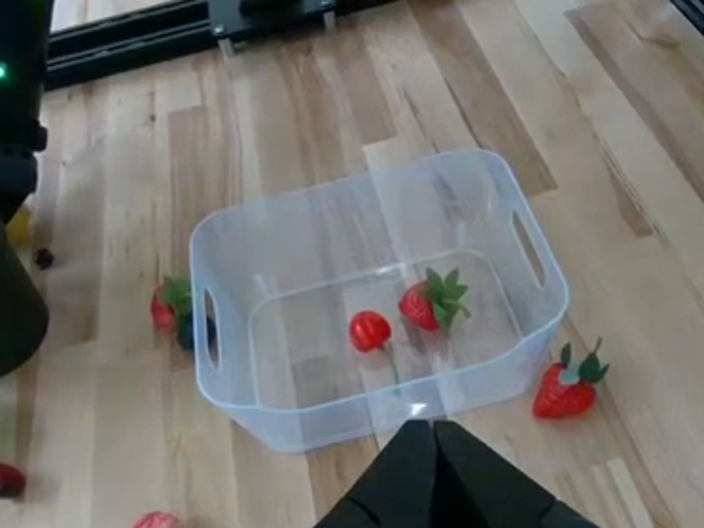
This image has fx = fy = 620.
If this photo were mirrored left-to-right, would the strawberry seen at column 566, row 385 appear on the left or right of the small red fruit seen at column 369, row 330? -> left
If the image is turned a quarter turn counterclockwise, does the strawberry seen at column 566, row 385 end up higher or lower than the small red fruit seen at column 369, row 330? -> higher
